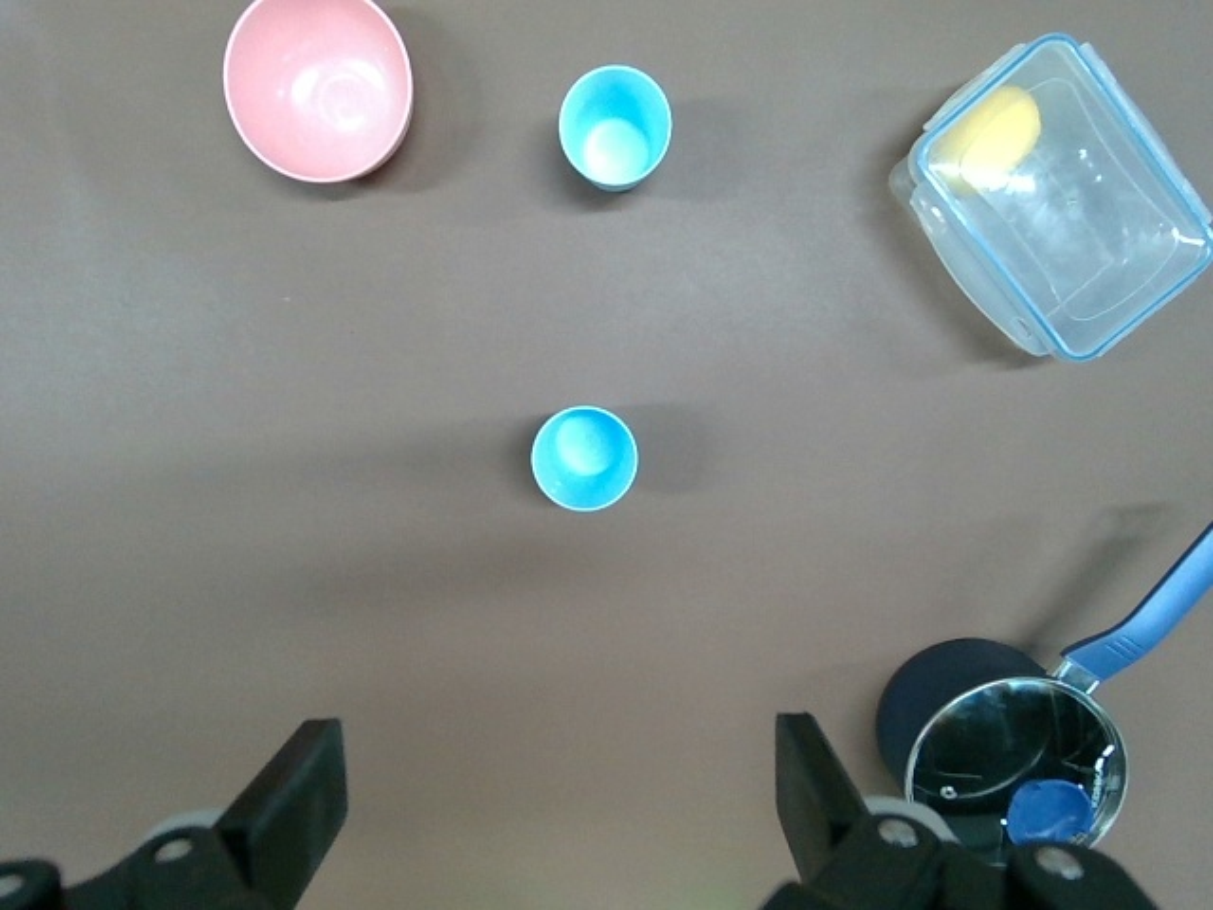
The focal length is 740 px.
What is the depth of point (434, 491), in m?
0.615
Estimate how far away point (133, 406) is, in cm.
60.6
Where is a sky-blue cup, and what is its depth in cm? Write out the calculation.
Position in the image: (582, 454)
Edges: (531, 458), (637, 458)
Apparent size = 637 − 531 = 106 px
Physical size ≈ 8.2 cm
Depth = focal length × physical size ÷ apparent size = 740 × 8.2 ÷ 106 = 57.2 cm
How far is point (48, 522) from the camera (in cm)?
62.2
